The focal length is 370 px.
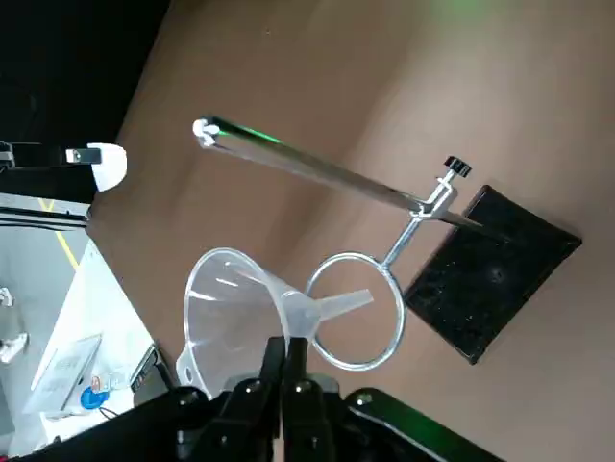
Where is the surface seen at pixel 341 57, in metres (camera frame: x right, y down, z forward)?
(0.059, -0.325, 0.675)

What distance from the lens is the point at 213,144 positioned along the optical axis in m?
0.101

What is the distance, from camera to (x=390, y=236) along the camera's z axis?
1.952ft

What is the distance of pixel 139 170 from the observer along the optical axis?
1048 millimetres

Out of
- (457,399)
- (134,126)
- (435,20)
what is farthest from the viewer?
(134,126)

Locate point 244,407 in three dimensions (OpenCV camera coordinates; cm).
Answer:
(-1.7, 4.6, 9.9)

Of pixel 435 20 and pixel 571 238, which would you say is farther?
pixel 435 20

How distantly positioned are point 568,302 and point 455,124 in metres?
0.283

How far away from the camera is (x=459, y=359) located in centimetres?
51.9

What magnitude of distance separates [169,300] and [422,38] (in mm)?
781

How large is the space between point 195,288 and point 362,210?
1.441 ft

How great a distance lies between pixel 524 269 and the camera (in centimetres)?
47.3

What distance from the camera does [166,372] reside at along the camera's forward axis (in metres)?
0.883

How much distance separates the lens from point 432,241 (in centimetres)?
55.4

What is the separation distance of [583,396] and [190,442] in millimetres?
517

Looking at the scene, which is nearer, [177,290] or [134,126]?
[177,290]

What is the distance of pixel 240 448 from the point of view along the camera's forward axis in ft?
0.263

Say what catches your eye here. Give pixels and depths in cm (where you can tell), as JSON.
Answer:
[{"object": "stand", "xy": [491, 274], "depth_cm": 49.4}, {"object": "glass funnel", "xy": [235, 314]}]
